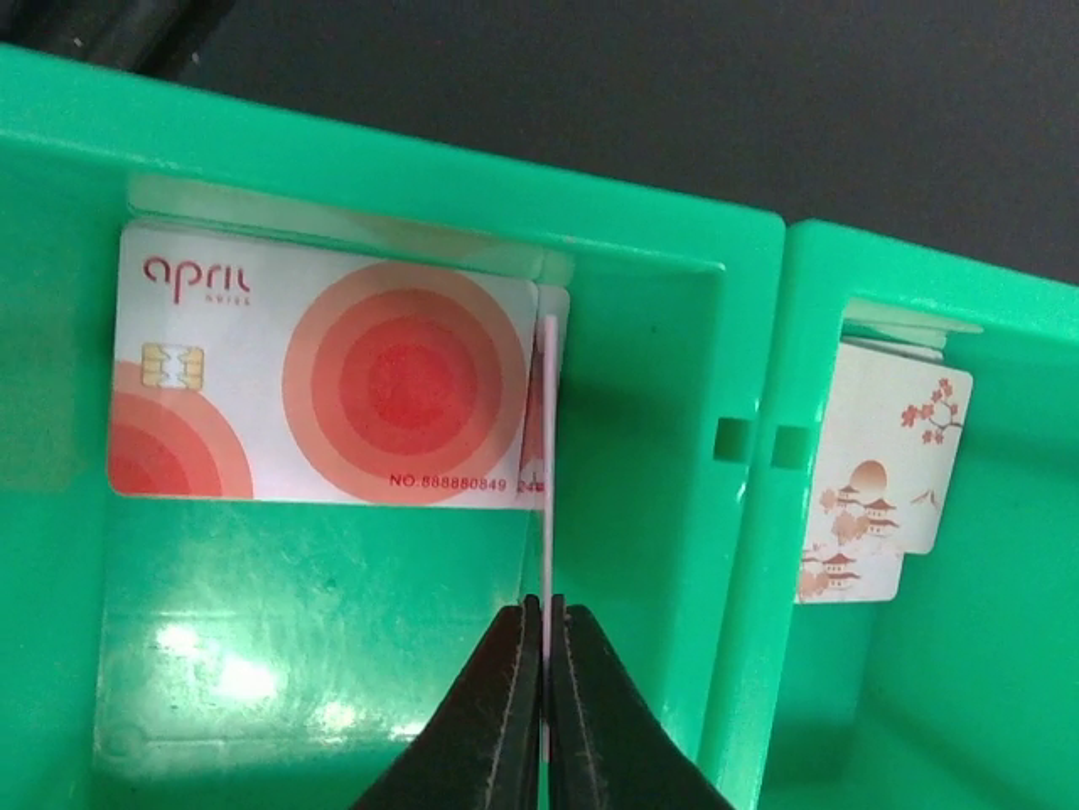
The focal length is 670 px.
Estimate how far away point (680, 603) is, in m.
0.101
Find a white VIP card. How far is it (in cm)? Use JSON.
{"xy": [897, 409], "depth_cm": 17.8}
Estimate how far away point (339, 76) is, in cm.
15.2
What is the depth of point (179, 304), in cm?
12.6
